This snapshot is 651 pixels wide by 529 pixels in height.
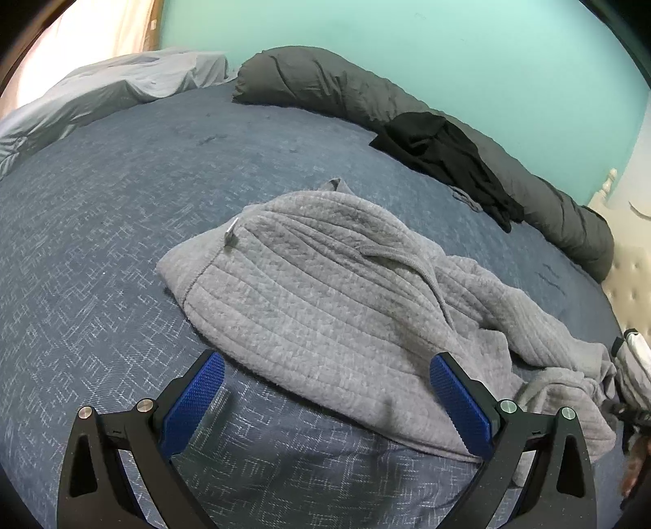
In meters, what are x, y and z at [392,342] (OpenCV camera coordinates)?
(0.049, 0.051, 0.189)

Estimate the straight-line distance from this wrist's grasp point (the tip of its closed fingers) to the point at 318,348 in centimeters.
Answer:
4.8

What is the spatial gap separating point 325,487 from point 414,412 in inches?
3.43

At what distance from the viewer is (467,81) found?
68.5cm

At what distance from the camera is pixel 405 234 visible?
0.202 meters

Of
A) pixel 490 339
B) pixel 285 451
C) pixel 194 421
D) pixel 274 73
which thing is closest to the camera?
pixel 194 421

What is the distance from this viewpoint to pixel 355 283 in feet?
0.643

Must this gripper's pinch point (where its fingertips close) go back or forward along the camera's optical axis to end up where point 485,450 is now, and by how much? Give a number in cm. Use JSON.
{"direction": "back", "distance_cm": 7.7}

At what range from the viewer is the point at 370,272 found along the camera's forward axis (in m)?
0.197

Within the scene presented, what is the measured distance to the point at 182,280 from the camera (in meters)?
0.170

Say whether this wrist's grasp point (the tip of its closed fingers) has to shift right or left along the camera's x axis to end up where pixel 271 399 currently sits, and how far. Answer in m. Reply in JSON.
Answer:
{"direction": "left", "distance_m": 0.040}

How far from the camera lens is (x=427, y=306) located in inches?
7.41

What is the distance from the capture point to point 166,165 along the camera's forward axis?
299 mm

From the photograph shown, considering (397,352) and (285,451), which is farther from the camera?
(397,352)

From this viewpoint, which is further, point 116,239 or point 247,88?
point 247,88

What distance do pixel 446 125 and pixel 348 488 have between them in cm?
92.4

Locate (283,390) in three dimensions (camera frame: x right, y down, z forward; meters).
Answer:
(-0.033, 0.084, 0.170)

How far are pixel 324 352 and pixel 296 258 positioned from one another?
74 millimetres

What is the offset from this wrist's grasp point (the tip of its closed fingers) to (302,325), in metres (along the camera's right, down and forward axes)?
(-0.019, 0.001, 0.048)

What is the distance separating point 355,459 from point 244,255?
0.175m

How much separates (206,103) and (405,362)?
824mm

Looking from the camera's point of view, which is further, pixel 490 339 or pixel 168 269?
pixel 490 339

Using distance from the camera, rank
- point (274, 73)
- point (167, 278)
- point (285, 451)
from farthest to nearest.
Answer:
point (274, 73), point (167, 278), point (285, 451)

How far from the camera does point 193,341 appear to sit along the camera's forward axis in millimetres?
166

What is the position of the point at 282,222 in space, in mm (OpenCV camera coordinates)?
(-36, -42, 195)

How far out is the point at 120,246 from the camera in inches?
7.23

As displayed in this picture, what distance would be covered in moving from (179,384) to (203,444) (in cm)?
8.0
